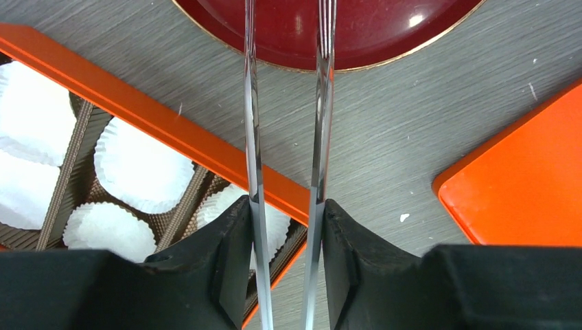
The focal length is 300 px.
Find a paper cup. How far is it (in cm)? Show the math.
Position in the image: (103, 227)
Edge pixels: (68, 221), (154, 239)
Size in pixels = √((154 − 68)² + (239 − 221)²) = 88 px
True size ≈ 8.8 cm
Distance = focal length × true size / size in pixels = 300 × 8.8 / 88 = 30.0 cm
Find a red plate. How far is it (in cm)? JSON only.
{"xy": [386, 27], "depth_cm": 23.6}
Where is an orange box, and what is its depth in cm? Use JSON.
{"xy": [508, 192], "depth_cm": 27.8}
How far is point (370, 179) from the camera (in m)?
0.29
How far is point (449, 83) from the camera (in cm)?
25.0
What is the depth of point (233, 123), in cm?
27.8
